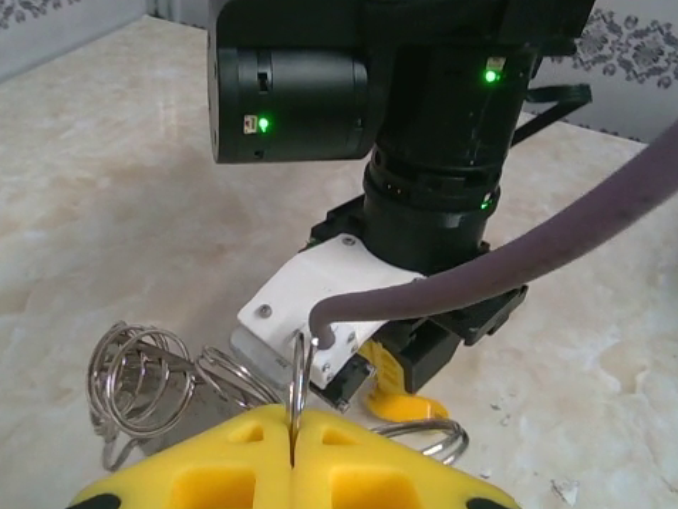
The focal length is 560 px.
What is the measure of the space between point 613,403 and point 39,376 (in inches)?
13.67

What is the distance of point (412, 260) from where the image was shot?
0.250m

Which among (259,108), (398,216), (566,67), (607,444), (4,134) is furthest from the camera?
(566,67)

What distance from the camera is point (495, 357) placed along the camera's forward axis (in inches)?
14.79

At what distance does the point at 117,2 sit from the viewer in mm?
748

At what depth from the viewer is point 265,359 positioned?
22.9 cm

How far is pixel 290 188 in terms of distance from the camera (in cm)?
48.9

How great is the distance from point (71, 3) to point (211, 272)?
50.0cm

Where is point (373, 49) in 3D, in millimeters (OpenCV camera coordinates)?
(12, -72, 194)

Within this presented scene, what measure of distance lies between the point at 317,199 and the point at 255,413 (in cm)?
40.1

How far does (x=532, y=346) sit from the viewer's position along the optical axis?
38.8 cm

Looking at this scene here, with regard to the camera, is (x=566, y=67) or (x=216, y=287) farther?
(x=566, y=67)

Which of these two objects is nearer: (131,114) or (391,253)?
(391,253)

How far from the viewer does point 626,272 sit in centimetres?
46.2

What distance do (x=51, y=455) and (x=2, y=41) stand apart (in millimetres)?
526

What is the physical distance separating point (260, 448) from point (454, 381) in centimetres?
29.6

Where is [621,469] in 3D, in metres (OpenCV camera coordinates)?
(0.156, 0.119, 0.327)

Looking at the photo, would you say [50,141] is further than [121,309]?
Yes

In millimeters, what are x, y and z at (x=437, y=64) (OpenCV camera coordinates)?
(35, -67, 199)

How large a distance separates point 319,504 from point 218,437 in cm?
2.2

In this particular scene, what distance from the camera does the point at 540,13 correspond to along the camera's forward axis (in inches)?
7.01

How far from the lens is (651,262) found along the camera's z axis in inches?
18.73

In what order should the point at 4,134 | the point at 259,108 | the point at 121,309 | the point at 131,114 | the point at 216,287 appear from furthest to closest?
the point at 131,114 > the point at 4,134 > the point at 216,287 > the point at 121,309 > the point at 259,108
